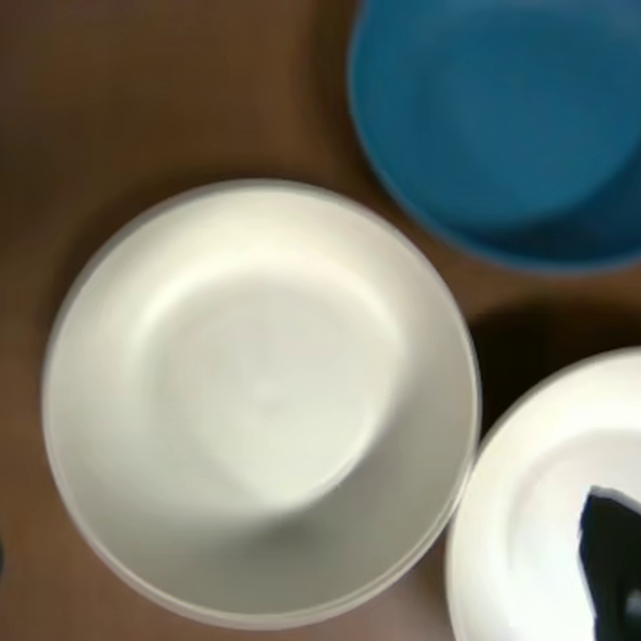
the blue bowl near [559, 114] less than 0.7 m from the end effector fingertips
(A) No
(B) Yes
B
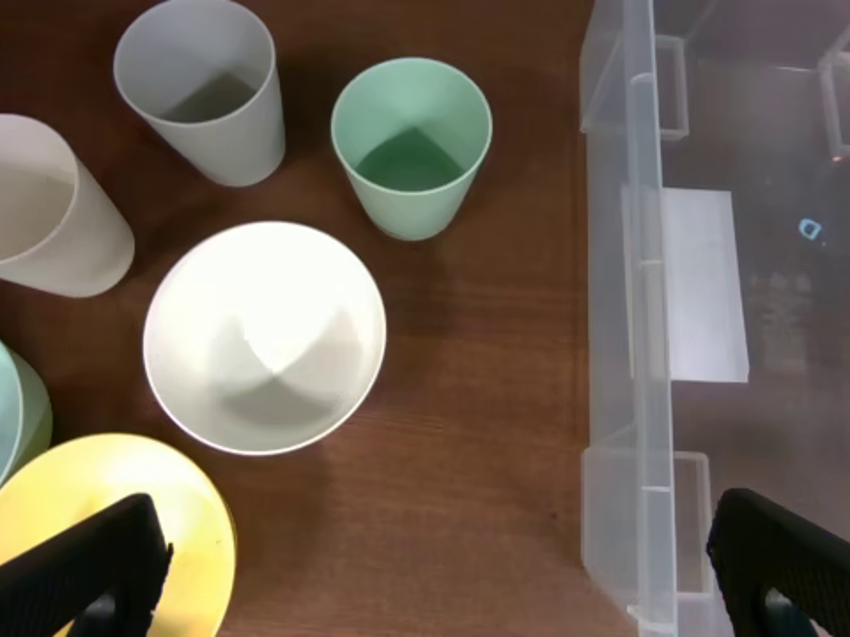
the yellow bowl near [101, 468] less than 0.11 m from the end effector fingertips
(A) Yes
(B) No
B
